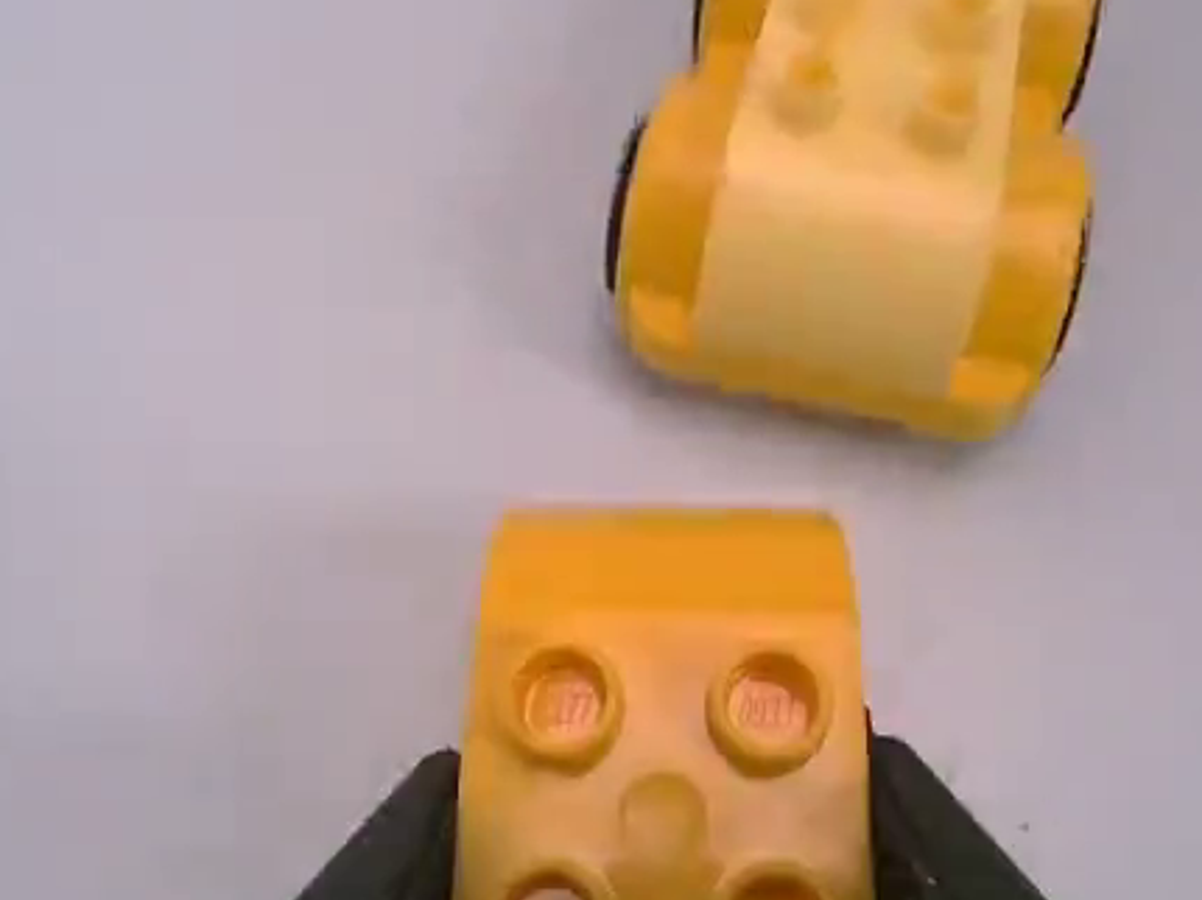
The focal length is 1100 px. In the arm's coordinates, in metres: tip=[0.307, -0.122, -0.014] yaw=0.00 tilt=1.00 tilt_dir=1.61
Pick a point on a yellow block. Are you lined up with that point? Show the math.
Yellow block: at (666, 803)
Where the gripper would land if lowered vertically: (666, 803)
Gap right in the picture ≈ 0.000 m
Gap up in the picture ≈ -0.002 m
Picture right, in the arm's axes = (cos(yaw), sin(yaw)) = (cos(0.00), sin(0.00)) = (1.000, 0.000)
Picture up, in the arm's axes = (-sin(yaw), cos(yaw)) = (0.000, 1.000)
Move = gap right × picture right + gap up × picture up = 0.000 × (1.000, 0.000) + (-0.002) × (0.000, 1.000) = (0.000, -0.002) m
New position = tip + move = (0.307, -0.122) + (0.000, -0.002) = (0.307, -0.124) m
Distance to move = √(0.000² + (-0.002)²) = 0.002 m
Lined up (within 0.02 m)? 0.002 < 0.02, so yes
